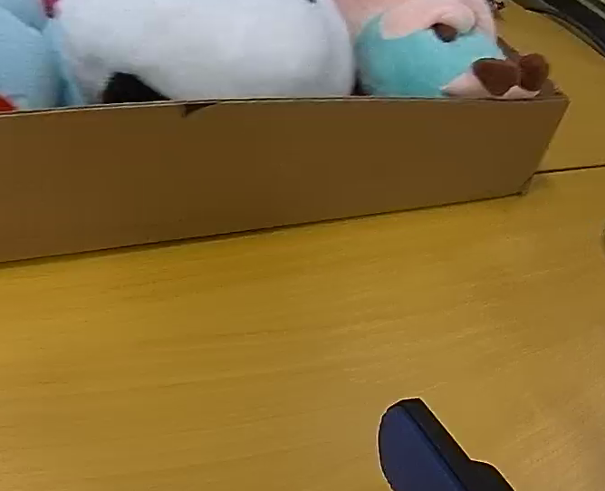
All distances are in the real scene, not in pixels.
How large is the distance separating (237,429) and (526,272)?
0.696 feet

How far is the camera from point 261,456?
209 mm

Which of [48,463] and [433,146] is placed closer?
[48,463]

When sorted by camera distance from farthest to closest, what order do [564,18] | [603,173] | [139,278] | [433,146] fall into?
[564,18], [603,173], [433,146], [139,278]

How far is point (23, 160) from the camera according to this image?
196mm

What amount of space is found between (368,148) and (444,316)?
9.5 centimetres

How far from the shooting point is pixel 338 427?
22.7 cm

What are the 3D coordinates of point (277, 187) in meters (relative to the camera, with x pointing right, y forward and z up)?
(-0.012, 0.275, 0.029)

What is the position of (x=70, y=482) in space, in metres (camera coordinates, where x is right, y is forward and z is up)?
(-0.081, 0.179, -0.089)

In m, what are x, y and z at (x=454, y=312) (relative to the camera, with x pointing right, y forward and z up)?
(0.083, 0.292, -0.035)

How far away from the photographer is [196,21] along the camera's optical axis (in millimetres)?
227

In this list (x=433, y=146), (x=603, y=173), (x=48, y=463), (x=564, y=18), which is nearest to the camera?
(x=48, y=463)

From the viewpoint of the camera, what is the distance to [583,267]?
353mm

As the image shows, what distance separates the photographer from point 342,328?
26.5 cm

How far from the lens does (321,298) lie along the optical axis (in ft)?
0.904

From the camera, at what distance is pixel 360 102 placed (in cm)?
25.3

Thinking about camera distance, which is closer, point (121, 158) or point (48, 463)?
point (48, 463)

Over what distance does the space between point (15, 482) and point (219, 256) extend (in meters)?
0.147

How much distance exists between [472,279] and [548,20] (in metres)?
0.750

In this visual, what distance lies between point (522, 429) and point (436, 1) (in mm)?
250

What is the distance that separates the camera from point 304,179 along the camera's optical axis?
0.915 ft

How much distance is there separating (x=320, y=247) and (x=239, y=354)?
0.278 ft
